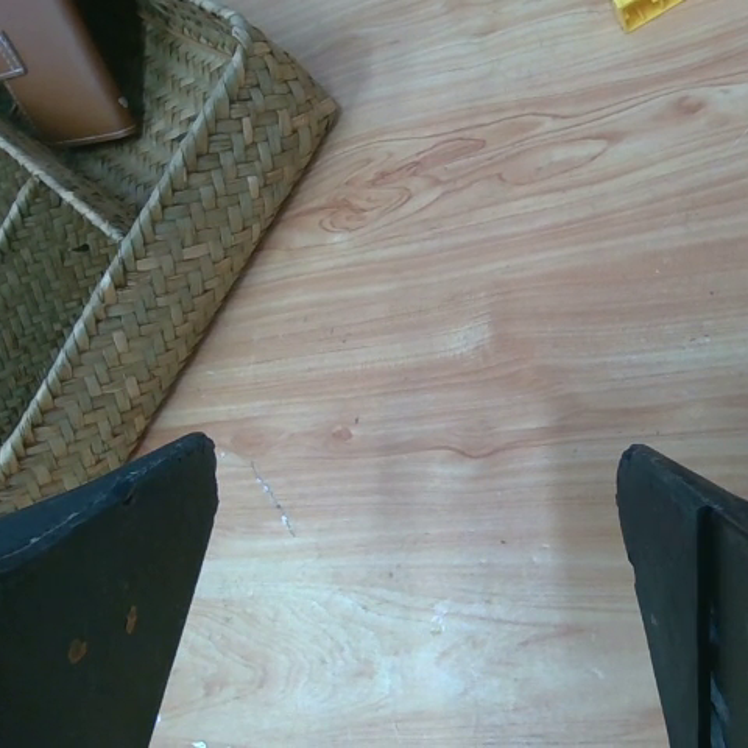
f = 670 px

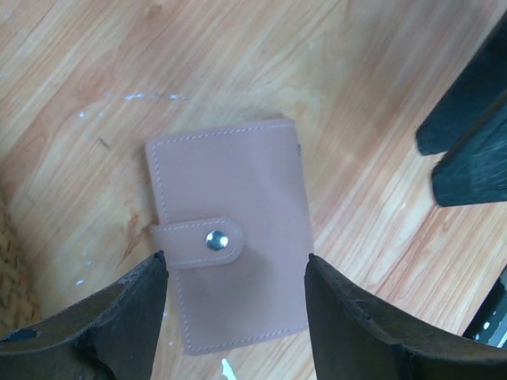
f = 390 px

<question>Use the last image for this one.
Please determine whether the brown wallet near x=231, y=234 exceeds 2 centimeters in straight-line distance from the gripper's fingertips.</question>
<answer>yes</answer>
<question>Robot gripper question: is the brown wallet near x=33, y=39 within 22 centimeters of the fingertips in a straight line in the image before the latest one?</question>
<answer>no</answer>
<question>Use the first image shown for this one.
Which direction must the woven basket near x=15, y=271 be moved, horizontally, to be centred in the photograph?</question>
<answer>right</answer>
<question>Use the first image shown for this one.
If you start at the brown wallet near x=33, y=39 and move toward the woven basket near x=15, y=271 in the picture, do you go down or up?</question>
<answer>down</answer>
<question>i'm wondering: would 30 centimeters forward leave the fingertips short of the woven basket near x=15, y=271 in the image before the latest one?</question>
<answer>no</answer>
